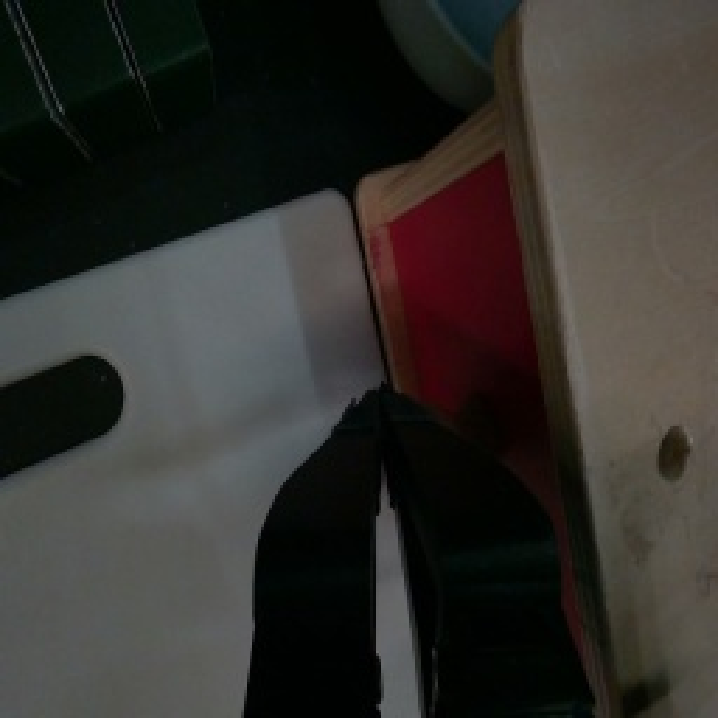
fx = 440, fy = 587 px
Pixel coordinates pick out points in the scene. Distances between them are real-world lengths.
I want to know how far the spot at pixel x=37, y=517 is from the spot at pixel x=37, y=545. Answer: Around 0.8 cm
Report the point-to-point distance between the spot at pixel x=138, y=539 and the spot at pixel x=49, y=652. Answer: Around 4.2 cm
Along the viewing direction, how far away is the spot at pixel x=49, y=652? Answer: Around 16.1 cm
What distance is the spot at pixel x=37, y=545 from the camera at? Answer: Around 16.0 cm
